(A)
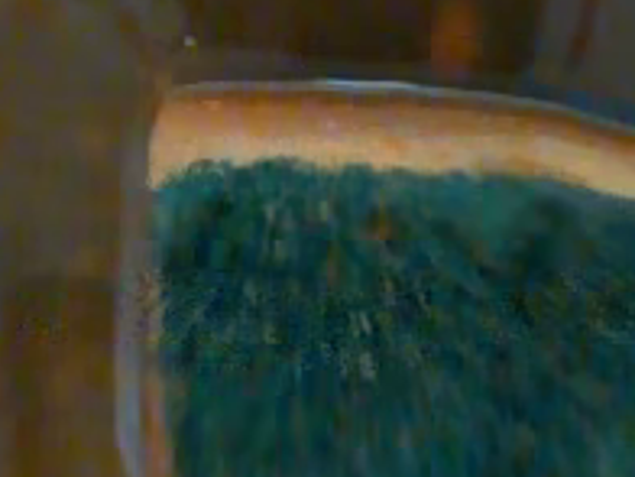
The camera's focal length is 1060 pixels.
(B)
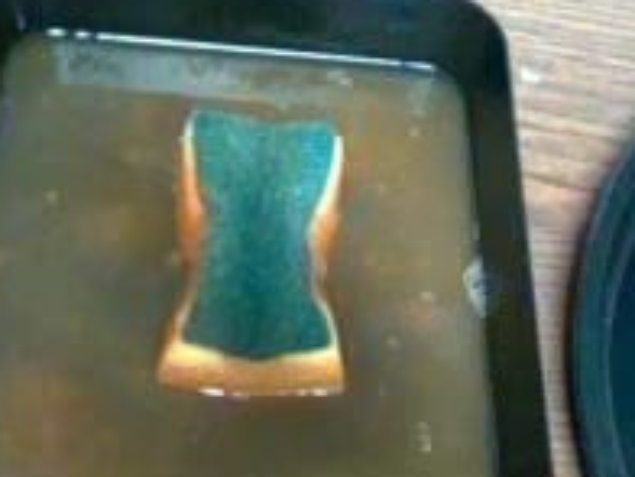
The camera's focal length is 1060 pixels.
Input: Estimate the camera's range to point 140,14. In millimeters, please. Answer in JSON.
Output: {"answer_mm": 402}
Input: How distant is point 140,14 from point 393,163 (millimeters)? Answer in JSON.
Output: {"answer_mm": 107}
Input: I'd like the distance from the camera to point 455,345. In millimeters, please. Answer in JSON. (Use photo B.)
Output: {"answer_mm": 357}
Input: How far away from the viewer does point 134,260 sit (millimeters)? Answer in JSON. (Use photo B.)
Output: {"answer_mm": 362}
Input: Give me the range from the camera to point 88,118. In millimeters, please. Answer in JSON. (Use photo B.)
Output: {"answer_mm": 390}
